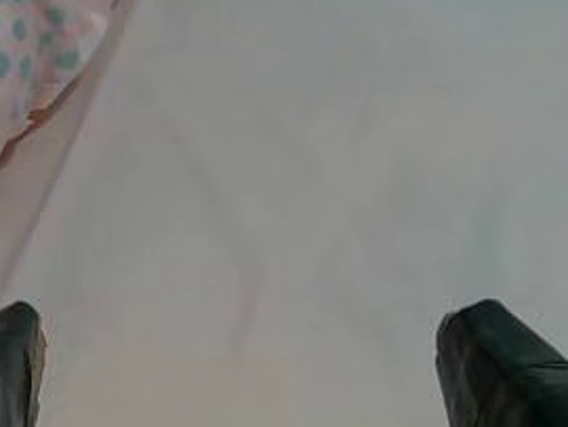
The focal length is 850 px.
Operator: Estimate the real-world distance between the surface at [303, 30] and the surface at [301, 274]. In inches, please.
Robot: 9.2
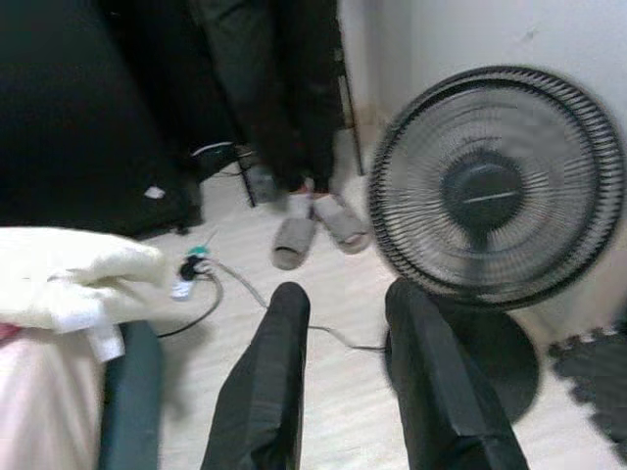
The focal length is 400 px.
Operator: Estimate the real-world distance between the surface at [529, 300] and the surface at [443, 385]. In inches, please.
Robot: 22.3
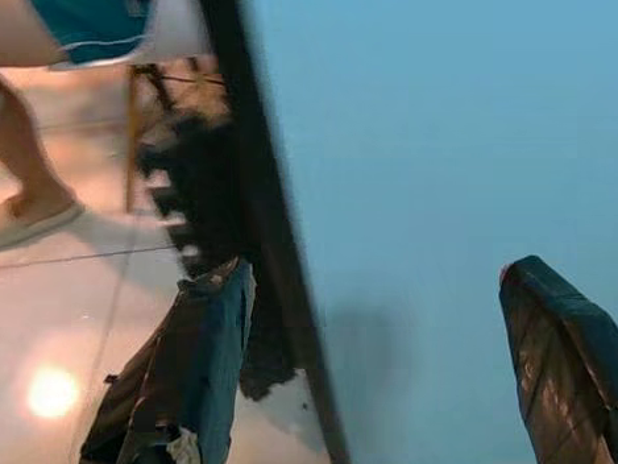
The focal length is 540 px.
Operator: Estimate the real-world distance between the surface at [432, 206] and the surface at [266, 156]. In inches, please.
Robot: 4.6
